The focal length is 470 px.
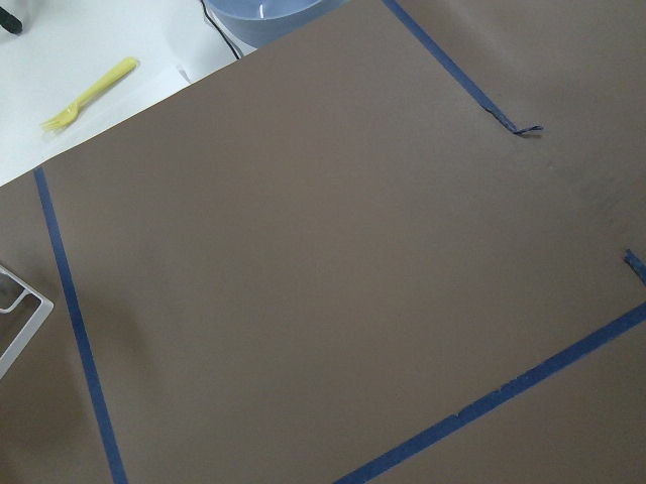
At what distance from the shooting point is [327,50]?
47.5 centimetres

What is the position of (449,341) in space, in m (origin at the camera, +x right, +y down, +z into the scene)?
(0.091, 0.070, 0.341)

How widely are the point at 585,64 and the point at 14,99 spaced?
73.2 cm

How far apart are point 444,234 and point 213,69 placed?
0.421 metres

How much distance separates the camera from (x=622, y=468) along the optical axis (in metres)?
0.291

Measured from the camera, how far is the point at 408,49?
456mm

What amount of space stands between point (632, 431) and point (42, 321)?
459mm

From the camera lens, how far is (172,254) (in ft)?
1.354

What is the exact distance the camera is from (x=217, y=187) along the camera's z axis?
1.419ft

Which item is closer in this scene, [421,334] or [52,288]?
[421,334]

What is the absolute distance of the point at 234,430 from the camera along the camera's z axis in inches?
13.52

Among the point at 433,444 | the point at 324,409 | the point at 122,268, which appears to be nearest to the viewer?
the point at 433,444

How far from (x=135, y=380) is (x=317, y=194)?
213mm

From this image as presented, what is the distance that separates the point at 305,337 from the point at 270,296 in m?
0.045

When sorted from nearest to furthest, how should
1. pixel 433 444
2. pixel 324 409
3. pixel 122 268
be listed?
pixel 433 444
pixel 324 409
pixel 122 268

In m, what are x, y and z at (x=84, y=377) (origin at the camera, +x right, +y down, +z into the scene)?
(-0.194, 0.108, 0.381)

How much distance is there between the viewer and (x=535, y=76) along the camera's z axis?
418 millimetres

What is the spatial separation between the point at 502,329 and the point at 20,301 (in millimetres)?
407

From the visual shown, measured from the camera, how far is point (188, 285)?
0.397 m

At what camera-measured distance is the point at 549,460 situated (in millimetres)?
300

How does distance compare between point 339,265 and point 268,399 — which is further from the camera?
point 339,265

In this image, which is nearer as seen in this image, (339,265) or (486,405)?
(486,405)

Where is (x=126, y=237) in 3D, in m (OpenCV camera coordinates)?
(-0.180, -0.007, 0.429)
